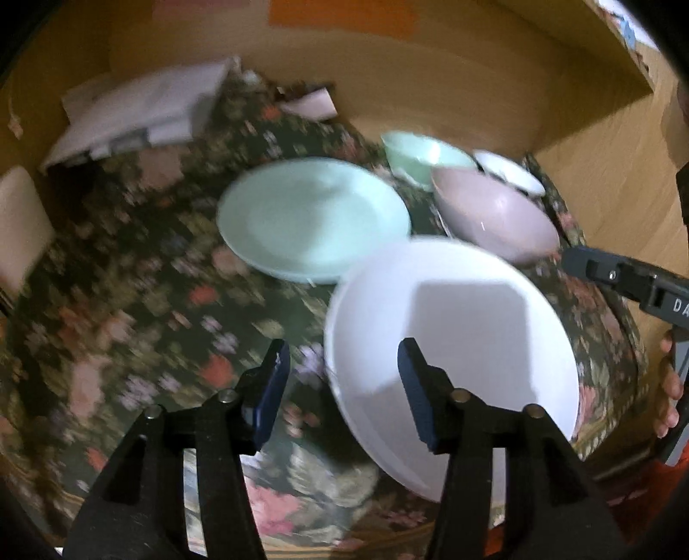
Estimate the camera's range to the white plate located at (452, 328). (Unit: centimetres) 18.2 centimetres.
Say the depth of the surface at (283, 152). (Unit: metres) 0.268 metres.
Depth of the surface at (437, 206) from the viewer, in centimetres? 23.9 centimetres.
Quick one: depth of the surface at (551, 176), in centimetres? 36.7 centimetres.
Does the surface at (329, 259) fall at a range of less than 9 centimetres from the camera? No.
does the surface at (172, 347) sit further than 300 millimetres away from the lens No.
